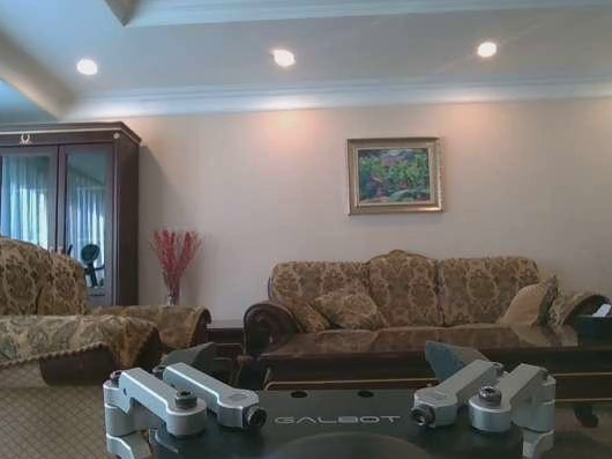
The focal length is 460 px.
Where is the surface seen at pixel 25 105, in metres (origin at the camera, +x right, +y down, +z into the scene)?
(-2.290, -1.010, 3.692)

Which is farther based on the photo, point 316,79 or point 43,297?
point 316,79

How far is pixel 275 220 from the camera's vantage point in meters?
3.83

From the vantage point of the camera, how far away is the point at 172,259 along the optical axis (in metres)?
3.63

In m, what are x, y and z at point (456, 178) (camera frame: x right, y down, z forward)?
(1.267, -0.425, 3.867)

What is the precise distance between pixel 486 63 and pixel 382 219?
4.918 feet

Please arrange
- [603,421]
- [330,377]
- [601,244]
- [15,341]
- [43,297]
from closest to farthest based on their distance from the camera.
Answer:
[15,341] → [330,377] → [43,297] → [603,421] → [601,244]

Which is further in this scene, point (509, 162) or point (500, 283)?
point (509, 162)

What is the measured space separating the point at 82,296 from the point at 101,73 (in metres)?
2.16

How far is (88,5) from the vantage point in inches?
110.38

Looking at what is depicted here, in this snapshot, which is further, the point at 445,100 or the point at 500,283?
the point at 445,100

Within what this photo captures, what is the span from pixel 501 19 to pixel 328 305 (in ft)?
7.47

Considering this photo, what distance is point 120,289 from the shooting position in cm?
344.1

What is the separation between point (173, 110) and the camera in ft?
13.06

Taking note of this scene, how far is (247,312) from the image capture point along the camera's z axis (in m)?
2.84

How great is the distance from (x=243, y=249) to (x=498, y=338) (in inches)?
90.44

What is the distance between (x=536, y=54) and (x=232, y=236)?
2817mm

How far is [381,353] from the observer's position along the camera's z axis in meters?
1.65

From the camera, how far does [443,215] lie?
12.548 feet

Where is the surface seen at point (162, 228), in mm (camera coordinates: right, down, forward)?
(-1219, -7, 3837)

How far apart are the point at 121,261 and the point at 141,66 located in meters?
1.53

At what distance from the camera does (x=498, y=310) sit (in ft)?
10.95

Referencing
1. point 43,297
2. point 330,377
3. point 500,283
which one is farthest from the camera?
point 500,283
